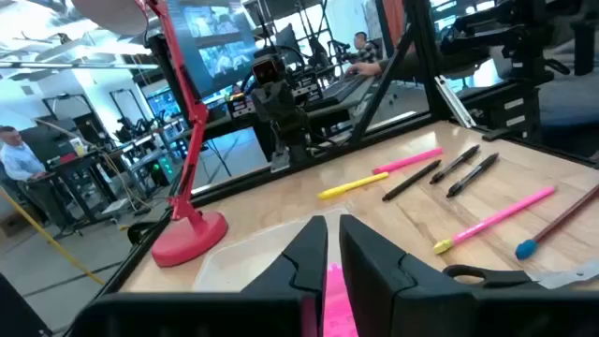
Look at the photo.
### Give the two-axis move, ignoring depth, that centers the gripper on the pink pen located at (444, 244).
1. 15.3cm left / 14.3cm down 2. 15.3cm right / 14.3cm down 3. 15.3cm left / 14.3cm up 4. 15.3cm right / 14.3cm up
2.

### How much further along its pointing direction must the tool tip go to reach the level of the pink pen located at (444, 244)?
1. 39.7cm 2. 20.3cm
2.

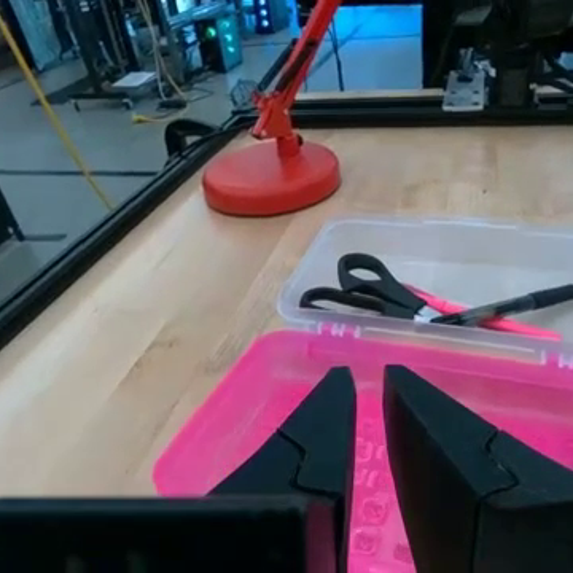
### How much further along its pointing direction must the tool tip go to reach the level of the pen located at (540, 300)?
1. 23.1cm 2. 47.2cm
1.

